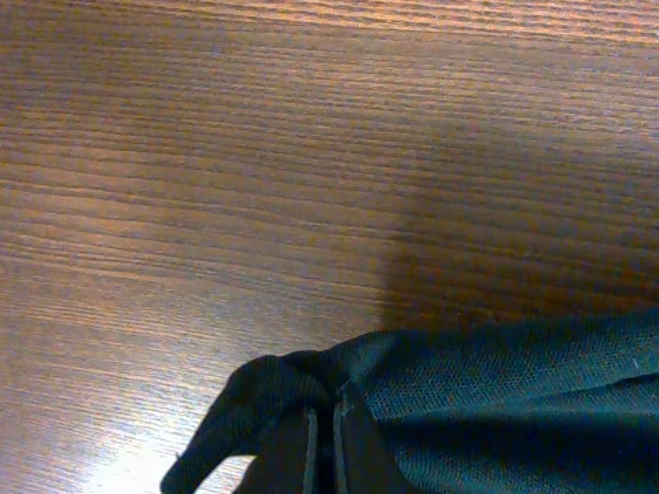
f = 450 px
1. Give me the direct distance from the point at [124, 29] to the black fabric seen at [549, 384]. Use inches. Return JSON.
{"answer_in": 8.1}
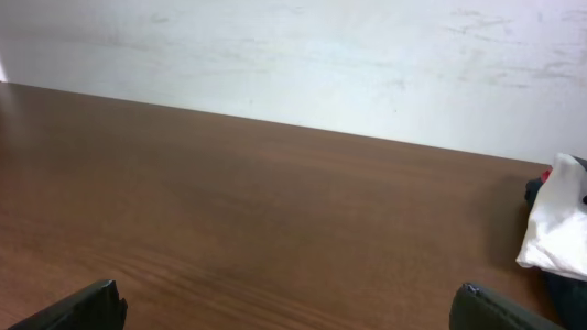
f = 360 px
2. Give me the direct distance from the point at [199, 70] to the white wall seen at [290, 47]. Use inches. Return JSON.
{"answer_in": 7.6}
